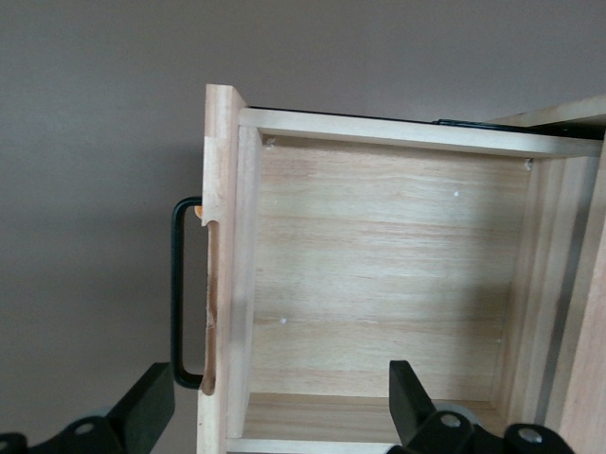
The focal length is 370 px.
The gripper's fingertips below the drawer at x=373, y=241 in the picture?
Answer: Yes.
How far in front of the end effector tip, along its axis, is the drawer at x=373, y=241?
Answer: 7.8 inches.
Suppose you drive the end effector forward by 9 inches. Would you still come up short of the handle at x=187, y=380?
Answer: No.
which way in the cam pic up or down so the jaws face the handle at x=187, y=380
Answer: Down.
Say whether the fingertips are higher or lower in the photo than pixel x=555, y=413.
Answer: Higher.
